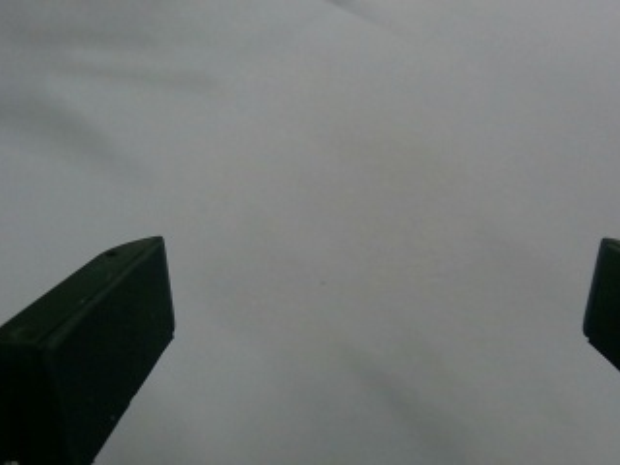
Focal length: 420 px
Tell me how far into the scene the surface at <363, 169> sits, measured from the camera.
=> 21.3 centimeters
Estimate the distance between the camera and the surface at <477, 305>.
=> 17.7 centimeters
farther from camera: the surface at <157, 274> or the surface at <171, 357>?
=> the surface at <171, 357>
The surface at <28, 61> or the surface at <436, 293>: which one is farther away from the camera?
=> the surface at <28, 61>
How far away does the surface at <130, 49> sit from the point where this was shot?
=> 26.6 centimeters
dist the surface at <28, 61> to the surface at <157, 274>?
=> 25.1 centimeters
